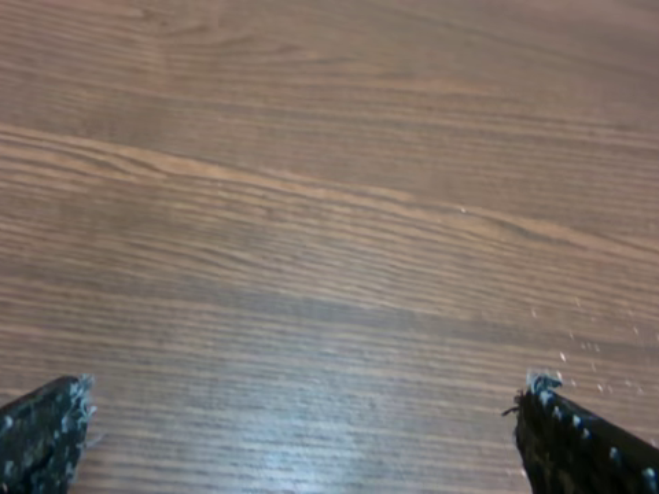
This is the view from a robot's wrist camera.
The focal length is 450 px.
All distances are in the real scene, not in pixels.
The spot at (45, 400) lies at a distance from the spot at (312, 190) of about 16.6 cm.
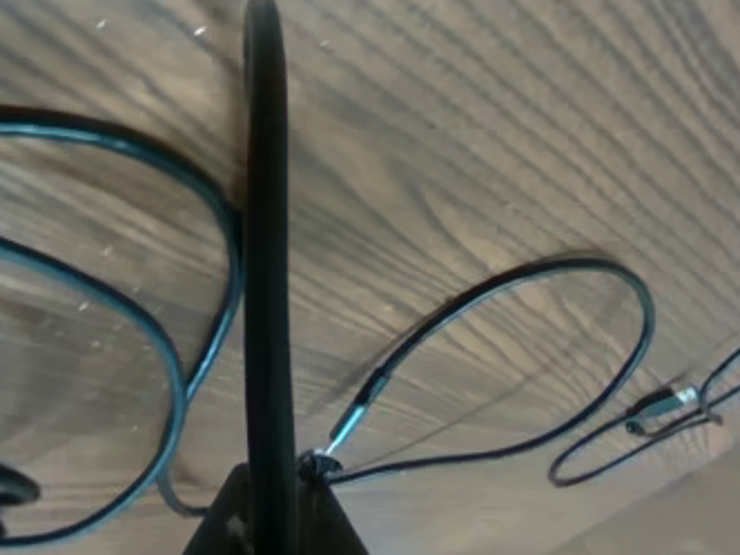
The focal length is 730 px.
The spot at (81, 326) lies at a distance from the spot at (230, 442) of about 11.8 cm.
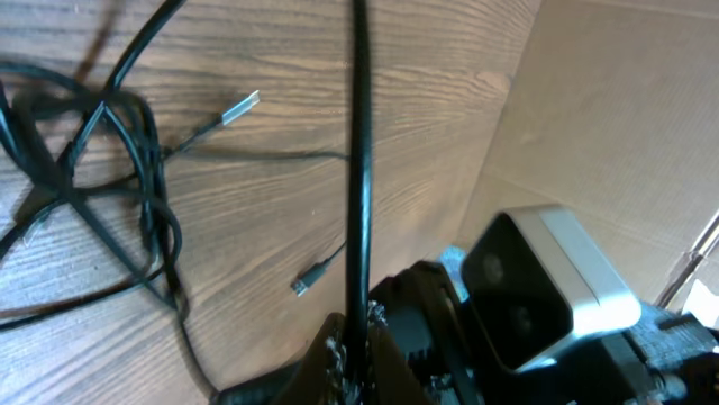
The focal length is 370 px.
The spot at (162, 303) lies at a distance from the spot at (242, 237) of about 7.1 cm.
